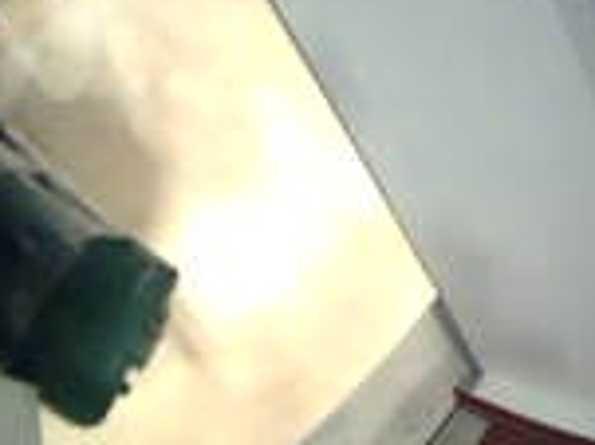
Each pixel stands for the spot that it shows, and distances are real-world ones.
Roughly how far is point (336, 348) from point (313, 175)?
0.391 feet

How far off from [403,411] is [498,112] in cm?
120.5

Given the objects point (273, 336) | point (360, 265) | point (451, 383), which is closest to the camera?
point (273, 336)

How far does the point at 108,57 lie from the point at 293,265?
0.554 feet

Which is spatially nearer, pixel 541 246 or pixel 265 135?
pixel 265 135

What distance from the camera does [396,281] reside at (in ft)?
0.70

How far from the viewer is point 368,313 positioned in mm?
205

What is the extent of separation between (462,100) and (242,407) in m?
0.65

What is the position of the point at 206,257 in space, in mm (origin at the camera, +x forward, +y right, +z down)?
(168, -52, 20)

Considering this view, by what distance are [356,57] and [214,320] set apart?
767 millimetres

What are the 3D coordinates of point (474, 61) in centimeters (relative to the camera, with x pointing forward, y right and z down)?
(45.8, 33.8, -31.9)

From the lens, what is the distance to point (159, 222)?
159mm

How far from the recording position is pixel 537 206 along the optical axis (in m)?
0.52

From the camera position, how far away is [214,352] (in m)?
0.17

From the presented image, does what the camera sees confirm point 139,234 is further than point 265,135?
No

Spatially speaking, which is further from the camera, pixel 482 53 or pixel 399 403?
pixel 399 403

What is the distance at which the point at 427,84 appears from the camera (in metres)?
0.59

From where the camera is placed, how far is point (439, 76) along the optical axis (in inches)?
21.55

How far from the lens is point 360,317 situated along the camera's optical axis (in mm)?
203

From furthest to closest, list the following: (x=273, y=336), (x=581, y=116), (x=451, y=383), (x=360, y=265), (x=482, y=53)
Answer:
(x=451, y=383)
(x=482, y=53)
(x=581, y=116)
(x=360, y=265)
(x=273, y=336)

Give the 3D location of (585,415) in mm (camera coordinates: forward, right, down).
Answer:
(644, 1015, 774)

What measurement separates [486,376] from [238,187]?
1.54 meters

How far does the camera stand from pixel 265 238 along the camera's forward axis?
18.0 cm
